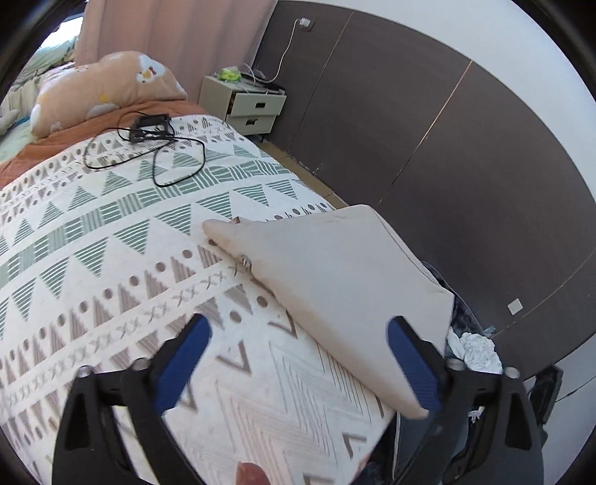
Input: Camera-to-pixel column 332, row 299 range? Give it in inches. Just the number.
Output: 11.6
Input: Camera-to-pixel column 419, row 72 range? Give it in inches. Just the number.
Output: 28.7
Input: Camera-to-pixel column 363, row 431 range? Give it in inches. Just the number.
Output: 9.0
Input: Camera-to-pixel column 281, row 151 range? Give it in inches. Just the number.
Output: 56.8
Input: Camera-to-pixel column 307, row 109 range? Give it in inches. Just the number.
Output: 47.2
Input: Camera-to-pixel column 466, row 236 range? Give it in inches. Just the number.
Output: 37.0
